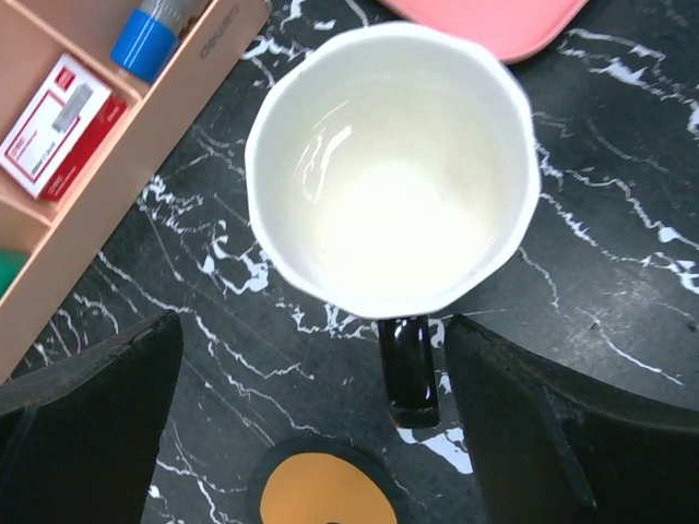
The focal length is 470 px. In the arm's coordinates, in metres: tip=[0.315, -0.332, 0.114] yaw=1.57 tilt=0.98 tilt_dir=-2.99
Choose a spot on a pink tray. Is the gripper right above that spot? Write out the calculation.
Pink tray: at (516, 26)
Going straight down, the gripper lands at: (355, 316)
Error right in the image ≈ 0.083 m
Error up in the image ≈ 0.143 m
Image right, in the arm's axes = (cos(yaw), sin(yaw)) = (cos(1.57), sin(1.57)) = (0.001, 1.000)
Image up, in the arm's axes = (-sin(yaw), cos(yaw)) = (-1.000, 0.001)
Move = error right · image right + error up · image up = 0.083 · (0.001, 1.000) + 0.143 · (-1.000, 0.001) = (-0.143, 0.083) m
Target = tip + move = (0.315, -0.332) + (-0.143, 0.083) = (0.172, -0.249) m
Length of the move = √((-0.143)² + 0.083²) = 0.165 m
Lined up (within 0.02 m)? 0.165 ≥ 0.02, so no
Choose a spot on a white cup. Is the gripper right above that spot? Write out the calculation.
White cup: at (390, 155)
Going straight down, the gripper lands at: (355, 316)
Error right in the image ≈ 0.025 m
Error up in the image ≈ 0.054 m
Image right, in the arm's axes = (cos(yaw), sin(yaw)) = (cos(1.57), sin(1.57)) = (0.001, 1.000)
Image up, in the arm's axes = (-sin(yaw), cos(yaw)) = (-1.000, 0.001)
Move = error right · image right + error up · image up = 0.025 · (0.001, 1.000) + 0.054 · (-1.000, 0.001) = (-0.054, 0.025) m
Target = tip + move = (0.315, -0.332) + (-0.054, 0.025) = (0.261, -0.307) m
Length of the move = √((-0.054)² + 0.025²) = 0.060 m
Lined up (within 0.02 m)? 0.060 ≥ 0.02, so no
